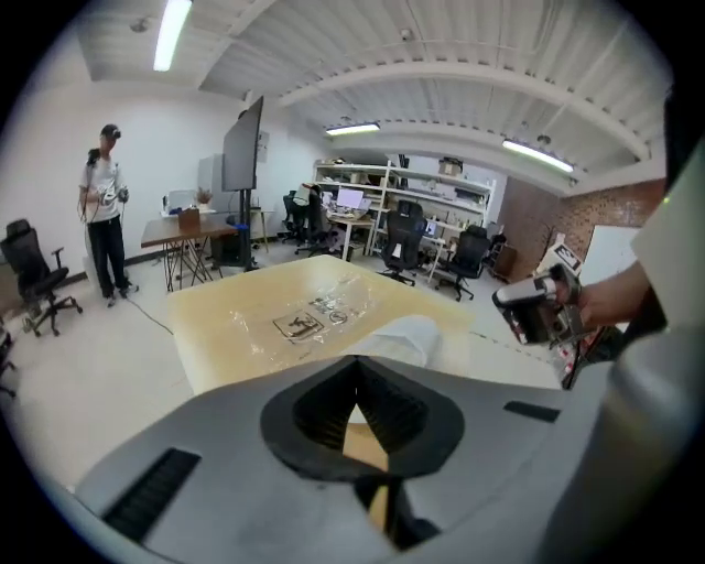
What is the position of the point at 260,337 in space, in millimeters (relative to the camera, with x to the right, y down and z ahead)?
(-163, 107, 257)

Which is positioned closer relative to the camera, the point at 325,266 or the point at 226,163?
the point at 325,266

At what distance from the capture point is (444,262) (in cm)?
260.8

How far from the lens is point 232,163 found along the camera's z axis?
1.233 metres

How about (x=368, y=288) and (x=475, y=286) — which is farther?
(x=475, y=286)

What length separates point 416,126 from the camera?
8.058 ft

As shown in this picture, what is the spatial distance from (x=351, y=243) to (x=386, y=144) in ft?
8.122

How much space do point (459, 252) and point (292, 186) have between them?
3.584 meters

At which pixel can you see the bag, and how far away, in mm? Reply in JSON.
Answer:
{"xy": [313, 318], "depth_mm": 336}

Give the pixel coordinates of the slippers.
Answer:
(402, 335)

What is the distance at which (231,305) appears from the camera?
311mm

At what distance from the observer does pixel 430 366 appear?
261mm

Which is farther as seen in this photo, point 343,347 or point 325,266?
point 325,266

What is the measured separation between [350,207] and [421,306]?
3.026 meters

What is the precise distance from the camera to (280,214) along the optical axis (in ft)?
10.598

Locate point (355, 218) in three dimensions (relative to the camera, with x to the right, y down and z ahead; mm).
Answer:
(19, -976, 2720)

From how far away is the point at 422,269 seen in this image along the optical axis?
3.211m

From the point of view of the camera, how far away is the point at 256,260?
230.0cm

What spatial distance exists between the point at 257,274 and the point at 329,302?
9.76 inches
